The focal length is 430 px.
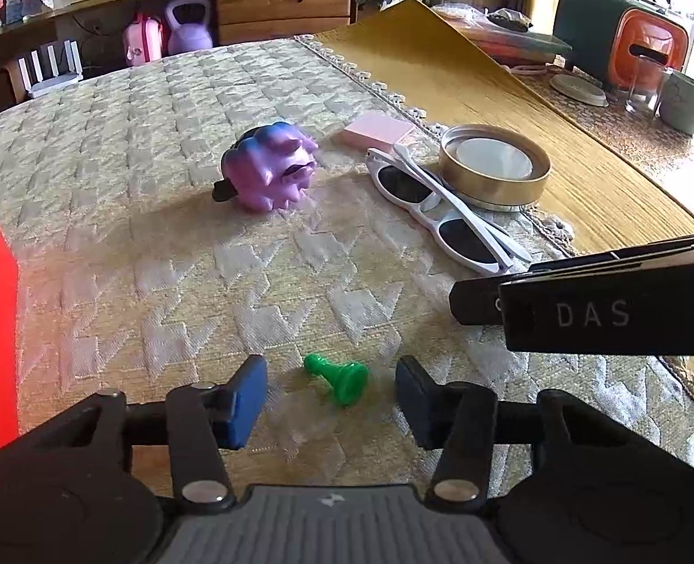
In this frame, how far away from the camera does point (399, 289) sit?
0.207 metres

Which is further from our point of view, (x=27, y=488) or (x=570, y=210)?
(x=570, y=210)

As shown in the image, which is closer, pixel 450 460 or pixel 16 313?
pixel 450 460

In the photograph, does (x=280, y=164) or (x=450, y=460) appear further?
(x=280, y=164)

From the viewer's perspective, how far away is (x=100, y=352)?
169mm

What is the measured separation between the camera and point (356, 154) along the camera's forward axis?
0.297 metres

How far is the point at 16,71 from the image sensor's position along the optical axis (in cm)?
113.3

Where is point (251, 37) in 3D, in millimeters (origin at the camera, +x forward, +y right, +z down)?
(1361, -342, -887)

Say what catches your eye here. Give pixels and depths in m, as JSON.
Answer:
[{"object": "gold round lid", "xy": [494, 167], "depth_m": 0.256}, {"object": "purple pig toy", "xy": [273, 173], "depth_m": 0.215}]

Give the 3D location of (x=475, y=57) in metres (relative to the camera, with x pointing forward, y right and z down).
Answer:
(0.455, 0.158, -0.269)

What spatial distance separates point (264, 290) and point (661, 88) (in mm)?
606

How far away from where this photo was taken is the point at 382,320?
0.193 metres

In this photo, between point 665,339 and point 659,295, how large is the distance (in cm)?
1.0

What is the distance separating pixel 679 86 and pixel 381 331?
0.569m

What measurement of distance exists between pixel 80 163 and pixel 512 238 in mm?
315

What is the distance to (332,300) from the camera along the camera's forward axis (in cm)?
20.0

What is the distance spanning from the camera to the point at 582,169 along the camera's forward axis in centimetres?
31.4

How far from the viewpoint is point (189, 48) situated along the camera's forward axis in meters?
1.321
